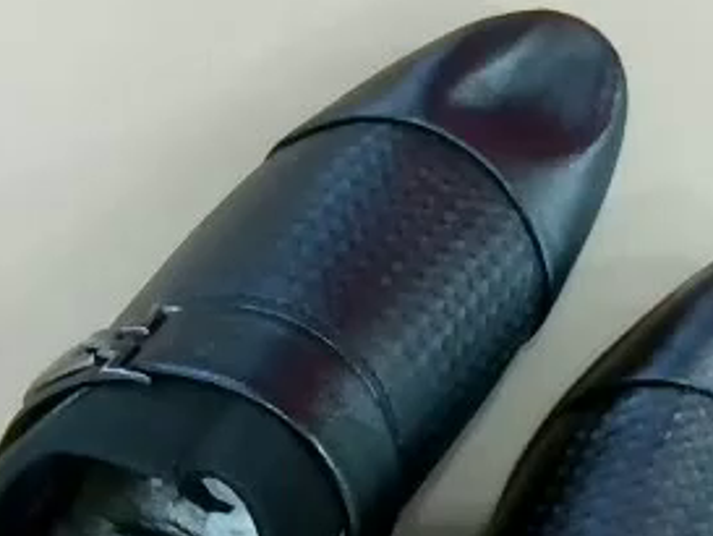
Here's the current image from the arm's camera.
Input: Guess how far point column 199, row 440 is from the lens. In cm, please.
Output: 16.6
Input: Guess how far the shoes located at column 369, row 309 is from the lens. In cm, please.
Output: 20.0
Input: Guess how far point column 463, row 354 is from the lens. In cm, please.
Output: 21.2
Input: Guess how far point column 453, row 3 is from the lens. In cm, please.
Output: 29.1
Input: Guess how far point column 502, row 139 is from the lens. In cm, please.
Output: 23.5
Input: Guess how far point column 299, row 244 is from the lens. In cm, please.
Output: 20.7
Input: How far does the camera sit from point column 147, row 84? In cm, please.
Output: 27.8
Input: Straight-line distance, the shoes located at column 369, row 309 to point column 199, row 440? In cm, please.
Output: 5.1
